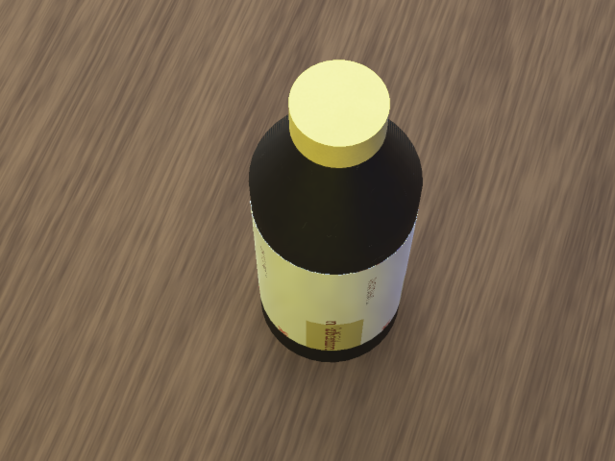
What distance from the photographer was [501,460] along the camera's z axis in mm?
442

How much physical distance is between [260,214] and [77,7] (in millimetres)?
216

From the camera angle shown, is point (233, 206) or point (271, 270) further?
point (233, 206)

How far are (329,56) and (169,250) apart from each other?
0.121 m

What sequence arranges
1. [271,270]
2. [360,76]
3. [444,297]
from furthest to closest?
[444,297] > [271,270] > [360,76]

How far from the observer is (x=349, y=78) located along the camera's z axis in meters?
0.336

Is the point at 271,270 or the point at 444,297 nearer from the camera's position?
the point at 271,270

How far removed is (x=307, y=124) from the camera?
1.081 feet

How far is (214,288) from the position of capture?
47.3cm

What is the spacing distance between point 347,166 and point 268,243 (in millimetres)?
54

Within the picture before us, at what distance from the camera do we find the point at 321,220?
355 mm

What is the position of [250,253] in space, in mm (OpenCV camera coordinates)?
(-24, 10, 480)

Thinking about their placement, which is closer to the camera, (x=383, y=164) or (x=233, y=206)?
(x=383, y=164)

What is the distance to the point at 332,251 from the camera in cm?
36.1

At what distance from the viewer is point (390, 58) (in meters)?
0.522

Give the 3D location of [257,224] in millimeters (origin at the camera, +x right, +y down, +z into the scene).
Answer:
(-17, -2, 381)

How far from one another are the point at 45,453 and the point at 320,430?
0.109 meters

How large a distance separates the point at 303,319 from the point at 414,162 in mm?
83

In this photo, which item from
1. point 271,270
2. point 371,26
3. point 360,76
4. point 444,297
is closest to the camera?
point 360,76

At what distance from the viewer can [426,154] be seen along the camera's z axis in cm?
50.1

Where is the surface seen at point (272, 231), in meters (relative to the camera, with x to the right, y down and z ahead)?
(-0.011, 0.000, 0.367)

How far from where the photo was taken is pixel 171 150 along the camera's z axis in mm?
501

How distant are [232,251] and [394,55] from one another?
123 mm
